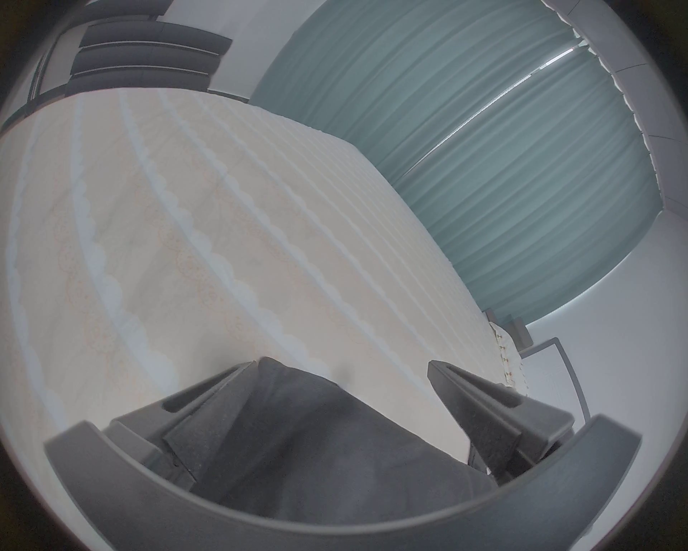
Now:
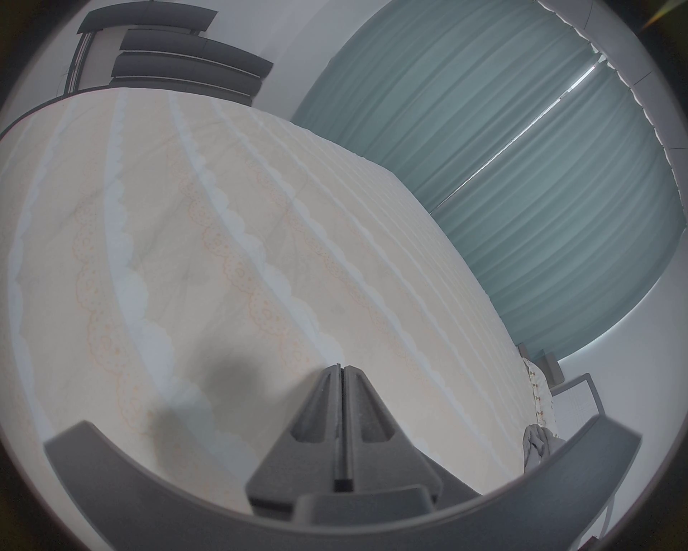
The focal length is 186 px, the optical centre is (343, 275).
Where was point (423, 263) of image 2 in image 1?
[366, 227]
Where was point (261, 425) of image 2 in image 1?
[180, 345]
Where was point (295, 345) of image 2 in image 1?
[211, 288]
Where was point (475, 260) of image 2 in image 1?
[441, 228]
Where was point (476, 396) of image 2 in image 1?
[419, 349]
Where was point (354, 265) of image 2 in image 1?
[278, 226]
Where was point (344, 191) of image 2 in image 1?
[283, 163]
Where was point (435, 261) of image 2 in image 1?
[384, 226]
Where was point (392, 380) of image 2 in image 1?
[306, 322]
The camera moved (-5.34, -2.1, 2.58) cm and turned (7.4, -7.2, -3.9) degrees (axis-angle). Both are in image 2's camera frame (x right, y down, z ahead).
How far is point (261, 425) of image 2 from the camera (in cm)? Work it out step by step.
Same point in image 1: (180, 345)
Lens distortion: too large to triangulate
Depth by eye ≈ 6.7 cm
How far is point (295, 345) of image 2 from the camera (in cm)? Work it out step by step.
Same point in image 1: (211, 288)
Lens distortion: too large to triangulate
Depth by eye ≈ 10.1 cm
